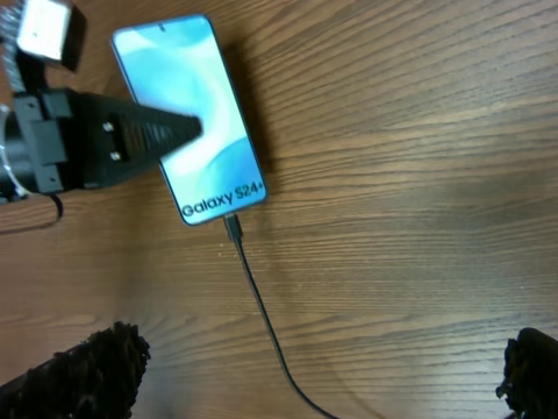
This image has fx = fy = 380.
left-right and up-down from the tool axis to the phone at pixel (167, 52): Left: 12.6 centimetres and up: 6.0 centimetres.
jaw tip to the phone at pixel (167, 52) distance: 27.4 centimetres.
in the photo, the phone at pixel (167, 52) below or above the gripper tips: Above.
